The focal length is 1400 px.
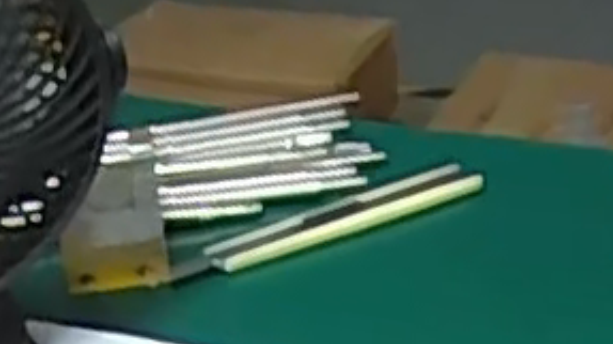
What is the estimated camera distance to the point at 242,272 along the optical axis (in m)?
0.59

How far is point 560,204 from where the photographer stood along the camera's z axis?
61.5cm

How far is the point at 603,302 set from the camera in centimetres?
62.5

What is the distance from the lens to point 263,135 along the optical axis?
26.53 inches

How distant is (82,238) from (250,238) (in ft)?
0.24

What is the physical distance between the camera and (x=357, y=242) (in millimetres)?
604

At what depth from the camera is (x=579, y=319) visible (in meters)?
0.63

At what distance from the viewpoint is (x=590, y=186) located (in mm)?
611

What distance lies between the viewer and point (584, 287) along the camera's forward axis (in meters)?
0.63

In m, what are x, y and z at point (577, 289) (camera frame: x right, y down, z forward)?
(0.121, 0.052, 0.628)

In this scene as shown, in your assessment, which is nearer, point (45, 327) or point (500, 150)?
point (45, 327)

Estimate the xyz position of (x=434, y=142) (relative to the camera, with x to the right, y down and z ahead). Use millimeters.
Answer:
(61, -14, 662)

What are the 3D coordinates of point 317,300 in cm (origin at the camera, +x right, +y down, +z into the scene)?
(0.5, 5.6, 61.2)

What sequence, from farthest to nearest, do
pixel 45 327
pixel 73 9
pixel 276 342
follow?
pixel 276 342 > pixel 45 327 > pixel 73 9

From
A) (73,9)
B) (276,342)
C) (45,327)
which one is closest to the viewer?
(73,9)

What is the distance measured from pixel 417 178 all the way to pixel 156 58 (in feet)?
3.07

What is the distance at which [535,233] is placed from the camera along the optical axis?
0.62 metres

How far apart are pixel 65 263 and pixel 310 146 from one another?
0.488ft

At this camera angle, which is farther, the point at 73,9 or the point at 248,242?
the point at 248,242

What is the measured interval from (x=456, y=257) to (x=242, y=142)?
119 millimetres

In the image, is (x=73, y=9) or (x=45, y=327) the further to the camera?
(x=45, y=327)

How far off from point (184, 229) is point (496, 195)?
0.458ft

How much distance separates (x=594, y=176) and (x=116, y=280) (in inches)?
8.37
